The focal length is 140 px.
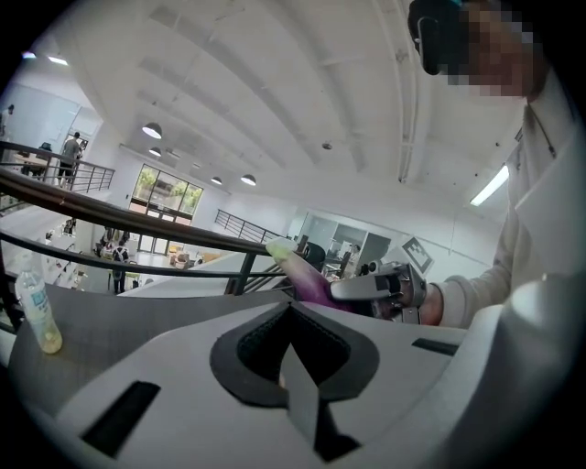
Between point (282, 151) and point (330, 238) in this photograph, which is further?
point (330, 238)

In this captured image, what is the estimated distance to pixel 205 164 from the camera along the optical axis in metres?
5.567

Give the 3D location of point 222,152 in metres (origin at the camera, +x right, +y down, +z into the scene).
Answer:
(-2.654, -3.160, 4.851)

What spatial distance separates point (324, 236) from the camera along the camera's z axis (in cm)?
515.8

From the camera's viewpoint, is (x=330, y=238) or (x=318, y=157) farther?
(x=330, y=238)

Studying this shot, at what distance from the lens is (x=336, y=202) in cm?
375.2

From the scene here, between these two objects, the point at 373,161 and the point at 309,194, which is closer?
the point at 373,161

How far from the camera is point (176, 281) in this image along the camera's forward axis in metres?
1.429

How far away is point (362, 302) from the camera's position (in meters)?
0.154

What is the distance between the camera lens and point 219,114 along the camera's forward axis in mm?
2898

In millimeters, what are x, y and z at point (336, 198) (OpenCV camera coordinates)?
(1373, -924, 3783)

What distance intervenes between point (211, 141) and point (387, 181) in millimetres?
5985

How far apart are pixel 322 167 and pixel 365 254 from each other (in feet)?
10.834

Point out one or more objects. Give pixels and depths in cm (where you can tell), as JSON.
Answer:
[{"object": "eggplant", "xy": [307, 274], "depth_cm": 17.8}, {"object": "bottle", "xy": [37, 311]}]

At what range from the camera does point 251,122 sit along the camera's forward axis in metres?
3.271

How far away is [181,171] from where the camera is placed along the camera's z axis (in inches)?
199.32

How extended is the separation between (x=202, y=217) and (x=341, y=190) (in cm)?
638.7

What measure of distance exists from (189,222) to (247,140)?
16.358 ft
